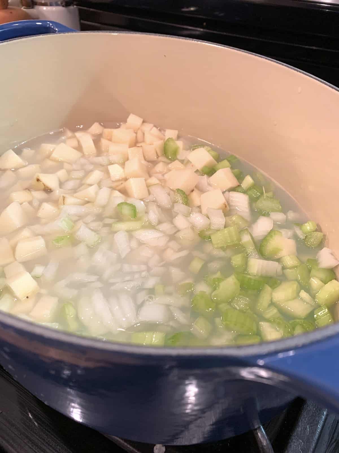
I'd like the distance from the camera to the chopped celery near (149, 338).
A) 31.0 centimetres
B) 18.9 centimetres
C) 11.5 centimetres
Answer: A)
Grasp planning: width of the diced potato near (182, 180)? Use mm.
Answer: 15 millimetres
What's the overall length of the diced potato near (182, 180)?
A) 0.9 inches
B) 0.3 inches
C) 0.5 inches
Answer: A)
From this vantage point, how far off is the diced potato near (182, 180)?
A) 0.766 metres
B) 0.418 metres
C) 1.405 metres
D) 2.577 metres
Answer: B)
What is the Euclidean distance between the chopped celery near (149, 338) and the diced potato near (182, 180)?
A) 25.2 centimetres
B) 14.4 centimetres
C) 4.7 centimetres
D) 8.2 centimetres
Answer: B)
